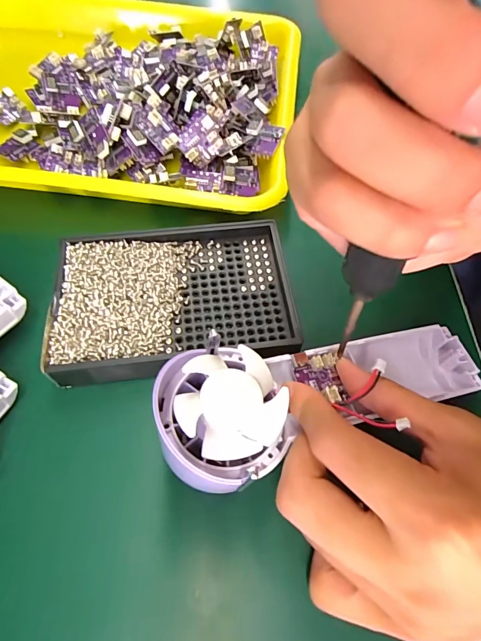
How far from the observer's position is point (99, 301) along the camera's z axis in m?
0.211

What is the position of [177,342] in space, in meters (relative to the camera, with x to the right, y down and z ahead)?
(-0.036, 0.013, 0.212)

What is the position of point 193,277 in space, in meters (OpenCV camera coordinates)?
(-0.029, -0.027, 0.233)

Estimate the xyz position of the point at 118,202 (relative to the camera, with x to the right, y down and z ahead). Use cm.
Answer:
(-8.6, -8.3, 26.3)

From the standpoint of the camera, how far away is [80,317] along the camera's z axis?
0.677 ft

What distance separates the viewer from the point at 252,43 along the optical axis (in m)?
0.351

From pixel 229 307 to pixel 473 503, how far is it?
0.149 m

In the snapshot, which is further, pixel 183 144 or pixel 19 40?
pixel 19 40

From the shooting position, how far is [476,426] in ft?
0.500

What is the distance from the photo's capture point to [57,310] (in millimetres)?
207

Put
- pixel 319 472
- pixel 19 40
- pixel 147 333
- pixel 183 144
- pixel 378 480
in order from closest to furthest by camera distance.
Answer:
pixel 378 480, pixel 319 472, pixel 147 333, pixel 183 144, pixel 19 40

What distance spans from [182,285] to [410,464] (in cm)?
15.4

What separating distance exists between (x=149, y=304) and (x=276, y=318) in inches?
2.96

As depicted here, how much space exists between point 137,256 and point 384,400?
16.2cm

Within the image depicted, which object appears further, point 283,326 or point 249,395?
point 283,326

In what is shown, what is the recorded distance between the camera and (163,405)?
0.174 m

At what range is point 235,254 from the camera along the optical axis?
0.795ft

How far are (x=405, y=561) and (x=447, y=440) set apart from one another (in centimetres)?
5.1

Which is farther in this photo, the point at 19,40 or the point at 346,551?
the point at 19,40

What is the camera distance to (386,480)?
0.409ft

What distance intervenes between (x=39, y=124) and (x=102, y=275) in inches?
6.30

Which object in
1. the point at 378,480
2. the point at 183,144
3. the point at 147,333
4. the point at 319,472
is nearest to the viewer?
the point at 378,480

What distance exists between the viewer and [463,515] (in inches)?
4.41
